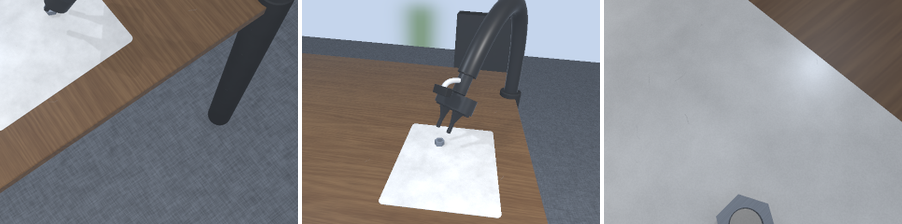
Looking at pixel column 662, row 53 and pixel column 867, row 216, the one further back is pixel column 662, row 53.
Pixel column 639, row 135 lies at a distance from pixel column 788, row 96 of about 9.3 centimeters.
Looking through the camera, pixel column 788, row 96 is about 17.3 centimeters away.
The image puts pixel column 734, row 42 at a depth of 18.6 centimeters.
